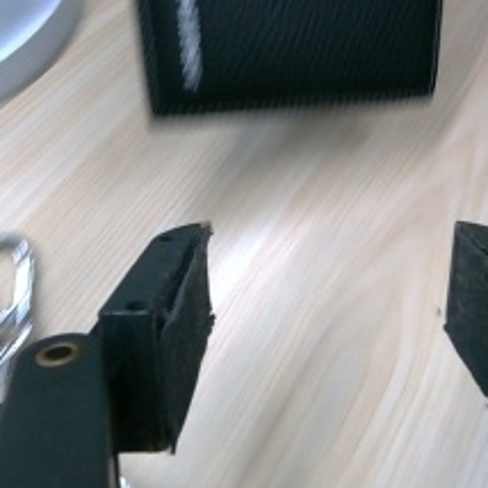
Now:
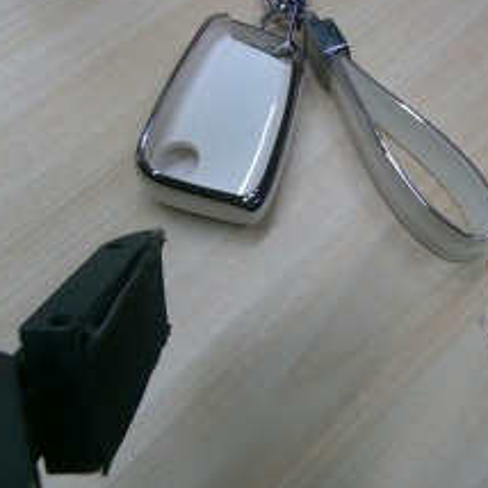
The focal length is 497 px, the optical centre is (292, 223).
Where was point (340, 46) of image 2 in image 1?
hidden
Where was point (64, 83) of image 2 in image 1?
out of view
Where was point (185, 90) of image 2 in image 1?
out of view
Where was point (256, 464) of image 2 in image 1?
out of view
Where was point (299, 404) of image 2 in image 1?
out of view
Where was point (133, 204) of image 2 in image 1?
out of view
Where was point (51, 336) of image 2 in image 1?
on the gripper
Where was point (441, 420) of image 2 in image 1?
out of view
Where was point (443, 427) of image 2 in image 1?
out of view
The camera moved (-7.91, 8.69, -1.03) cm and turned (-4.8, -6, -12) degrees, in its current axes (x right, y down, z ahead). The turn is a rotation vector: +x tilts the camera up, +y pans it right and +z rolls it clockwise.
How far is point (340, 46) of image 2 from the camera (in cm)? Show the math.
Same point in image 1: hidden, so can't triangulate
Depth ≈ 16.0 cm
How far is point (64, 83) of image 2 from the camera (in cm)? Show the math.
Same point in image 1: out of view, so can't triangulate
Depth ≈ 16.8 cm
